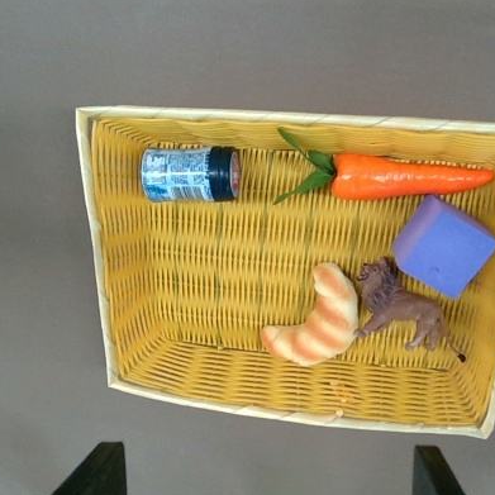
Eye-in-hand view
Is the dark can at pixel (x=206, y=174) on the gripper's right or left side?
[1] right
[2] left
2

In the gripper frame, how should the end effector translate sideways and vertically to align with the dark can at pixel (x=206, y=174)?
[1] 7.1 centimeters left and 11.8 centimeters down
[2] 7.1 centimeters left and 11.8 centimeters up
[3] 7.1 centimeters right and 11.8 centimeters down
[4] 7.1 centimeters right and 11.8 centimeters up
2

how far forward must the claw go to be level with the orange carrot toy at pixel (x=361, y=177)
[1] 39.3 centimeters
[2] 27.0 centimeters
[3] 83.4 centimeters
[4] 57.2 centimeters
2

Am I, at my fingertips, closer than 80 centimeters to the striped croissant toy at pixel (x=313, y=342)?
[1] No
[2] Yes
2

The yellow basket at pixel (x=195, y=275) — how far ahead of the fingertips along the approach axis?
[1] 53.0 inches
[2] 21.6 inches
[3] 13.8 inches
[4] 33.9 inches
3

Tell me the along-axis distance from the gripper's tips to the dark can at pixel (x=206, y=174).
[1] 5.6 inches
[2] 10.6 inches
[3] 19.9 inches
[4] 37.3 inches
2

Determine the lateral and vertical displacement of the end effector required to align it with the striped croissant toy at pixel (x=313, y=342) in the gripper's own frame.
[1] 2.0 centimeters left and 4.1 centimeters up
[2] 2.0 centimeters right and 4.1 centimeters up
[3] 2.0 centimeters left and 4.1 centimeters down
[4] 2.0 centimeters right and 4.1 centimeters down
4

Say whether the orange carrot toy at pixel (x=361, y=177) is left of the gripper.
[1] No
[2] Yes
1

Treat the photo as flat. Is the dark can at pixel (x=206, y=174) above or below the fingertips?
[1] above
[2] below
1

